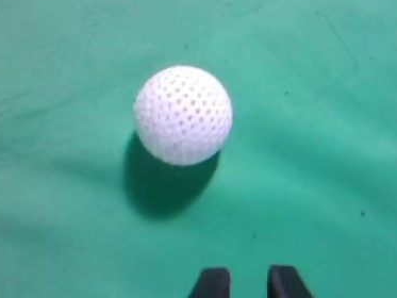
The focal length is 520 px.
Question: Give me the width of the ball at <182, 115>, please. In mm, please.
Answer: 38mm

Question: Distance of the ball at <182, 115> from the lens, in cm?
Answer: 19.8cm

